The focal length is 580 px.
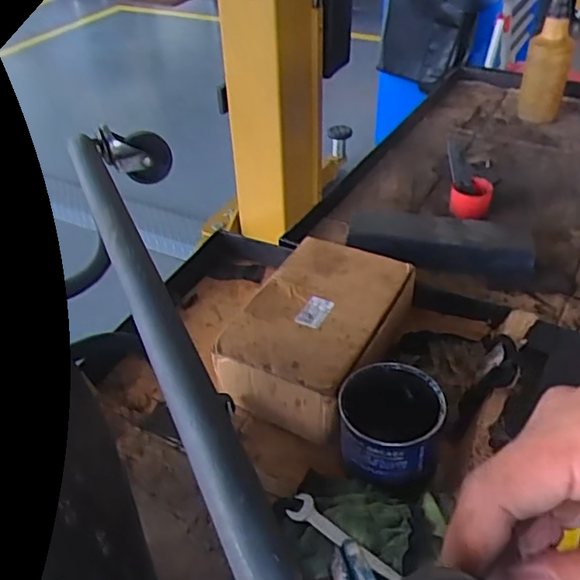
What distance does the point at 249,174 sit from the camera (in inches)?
82.20

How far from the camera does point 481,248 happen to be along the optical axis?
0.838 meters

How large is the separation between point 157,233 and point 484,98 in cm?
132.5

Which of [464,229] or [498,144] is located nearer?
[464,229]

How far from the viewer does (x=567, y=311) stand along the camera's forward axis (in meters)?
0.780

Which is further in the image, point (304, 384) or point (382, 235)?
point (382, 235)

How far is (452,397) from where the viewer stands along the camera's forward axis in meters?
0.650

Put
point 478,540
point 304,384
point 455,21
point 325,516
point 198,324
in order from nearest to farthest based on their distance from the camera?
point 478,540, point 325,516, point 304,384, point 198,324, point 455,21

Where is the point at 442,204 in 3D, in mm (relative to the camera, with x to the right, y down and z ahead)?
(267, -150, 1012)

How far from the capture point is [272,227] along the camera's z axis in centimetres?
224.7

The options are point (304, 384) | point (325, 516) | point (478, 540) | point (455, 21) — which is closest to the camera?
point (478, 540)

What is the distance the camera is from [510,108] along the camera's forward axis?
4.197 ft

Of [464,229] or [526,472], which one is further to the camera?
[464,229]

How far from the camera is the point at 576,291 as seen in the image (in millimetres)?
807

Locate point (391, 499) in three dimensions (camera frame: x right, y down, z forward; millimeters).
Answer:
(96, 198, 545)

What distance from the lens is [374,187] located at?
1.024m

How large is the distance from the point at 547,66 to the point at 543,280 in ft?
1.798

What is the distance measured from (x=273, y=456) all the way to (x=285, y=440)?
0.027 metres

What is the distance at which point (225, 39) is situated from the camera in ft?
5.259

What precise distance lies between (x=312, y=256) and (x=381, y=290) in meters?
0.104

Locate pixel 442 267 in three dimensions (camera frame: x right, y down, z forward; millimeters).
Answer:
(226, -34, 855)

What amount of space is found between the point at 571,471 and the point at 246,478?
103 millimetres

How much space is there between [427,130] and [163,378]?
1.100 metres
